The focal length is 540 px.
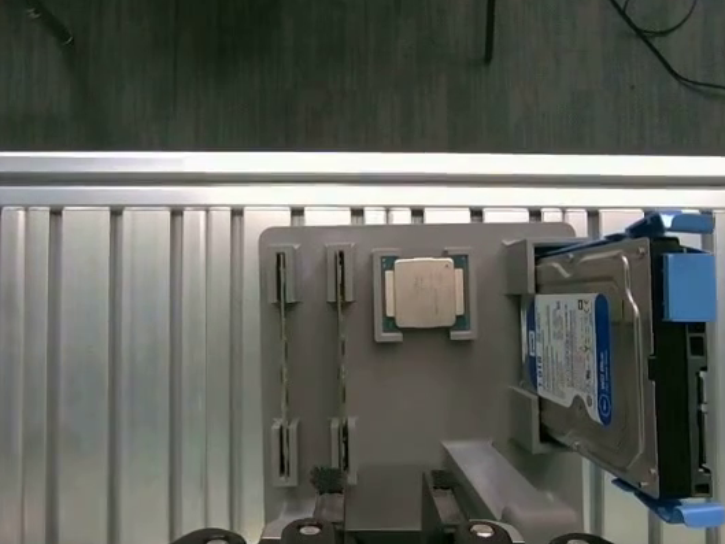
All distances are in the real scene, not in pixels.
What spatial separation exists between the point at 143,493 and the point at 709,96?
4.765ft

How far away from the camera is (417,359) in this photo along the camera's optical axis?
348 millimetres

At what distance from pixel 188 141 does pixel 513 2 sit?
2.673 feet

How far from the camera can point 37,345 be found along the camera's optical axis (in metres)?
0.348

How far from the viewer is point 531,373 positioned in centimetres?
32.8

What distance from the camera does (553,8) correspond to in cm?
127.2

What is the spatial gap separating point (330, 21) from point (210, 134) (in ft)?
1.240

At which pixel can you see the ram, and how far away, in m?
(343, 361), 0.342 m

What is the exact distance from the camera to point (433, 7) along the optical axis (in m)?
1.252

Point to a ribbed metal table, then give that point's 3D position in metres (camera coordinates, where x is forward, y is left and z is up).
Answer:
(99, 402), at (0.348, 0.172, -0.085)

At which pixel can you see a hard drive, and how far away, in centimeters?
(599, 374), 24.4 centimeters

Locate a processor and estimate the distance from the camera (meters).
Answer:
(421, 292), 0.337 meters

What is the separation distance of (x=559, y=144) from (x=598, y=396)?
1.112 meters

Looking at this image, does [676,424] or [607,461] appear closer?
[676,424]

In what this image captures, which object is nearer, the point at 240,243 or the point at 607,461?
the point at 607,461

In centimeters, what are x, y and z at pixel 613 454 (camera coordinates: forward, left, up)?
(23.1, -10.9, -7.9)

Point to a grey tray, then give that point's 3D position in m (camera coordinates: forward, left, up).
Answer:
[448, 402], at (0.348, -0.056, -0.084)

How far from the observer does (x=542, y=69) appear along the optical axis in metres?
1.257

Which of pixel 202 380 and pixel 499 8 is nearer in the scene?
pixel 202 380

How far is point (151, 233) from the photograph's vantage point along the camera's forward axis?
35.7 centimetres

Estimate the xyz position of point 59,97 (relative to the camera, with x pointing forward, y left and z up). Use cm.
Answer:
(117.9, 66.6, 38.3)

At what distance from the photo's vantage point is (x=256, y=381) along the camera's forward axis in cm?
35.0
